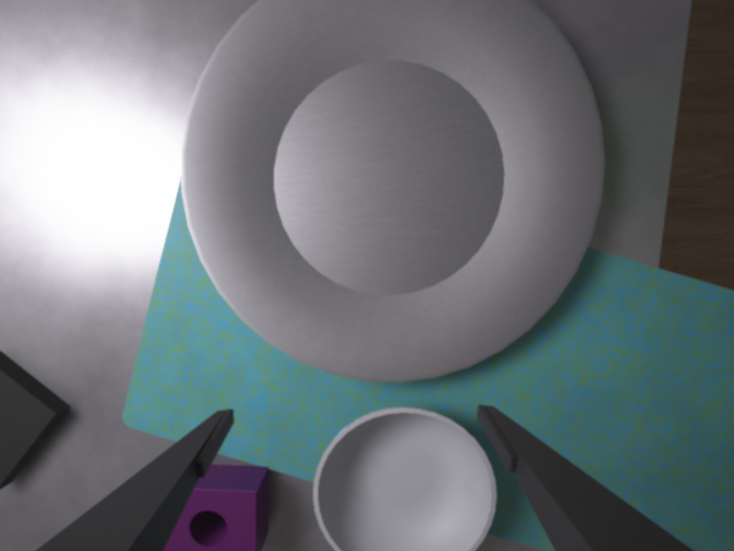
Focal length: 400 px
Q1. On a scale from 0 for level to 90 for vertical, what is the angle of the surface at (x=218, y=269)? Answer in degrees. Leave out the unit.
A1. 14

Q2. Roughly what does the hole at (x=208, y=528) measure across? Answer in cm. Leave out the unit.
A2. 2.5

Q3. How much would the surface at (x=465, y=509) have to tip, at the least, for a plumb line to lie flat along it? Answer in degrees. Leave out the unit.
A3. 43

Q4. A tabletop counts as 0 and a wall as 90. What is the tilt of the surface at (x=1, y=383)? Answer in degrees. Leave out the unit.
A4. 0

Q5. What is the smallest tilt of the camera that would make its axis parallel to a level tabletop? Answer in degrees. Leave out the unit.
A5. 87

